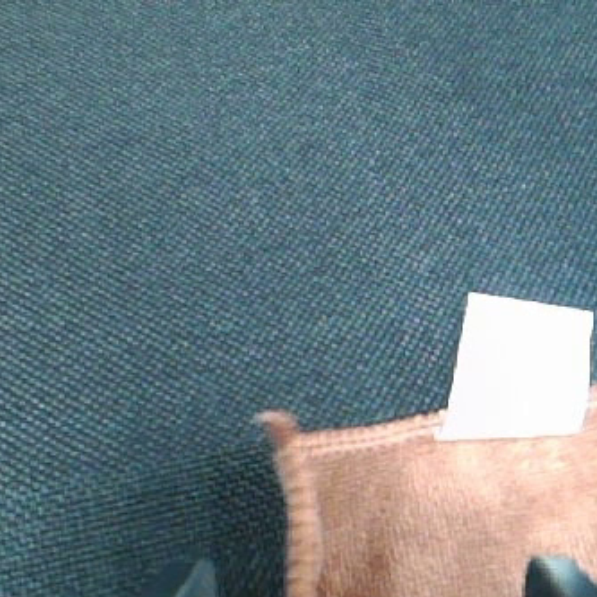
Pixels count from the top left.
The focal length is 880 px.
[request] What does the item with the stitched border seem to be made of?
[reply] It seems to be made of a soft, fuzzy fabric, perhaps microfibre.
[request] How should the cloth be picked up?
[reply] Pinch it gently by its stitched edge or corner and lift slowly, since it is soft and floppy.
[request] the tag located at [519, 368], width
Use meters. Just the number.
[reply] 0.029
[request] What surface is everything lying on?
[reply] A dark teal woven fabric surface
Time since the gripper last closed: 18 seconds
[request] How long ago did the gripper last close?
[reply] 18 seconds ago
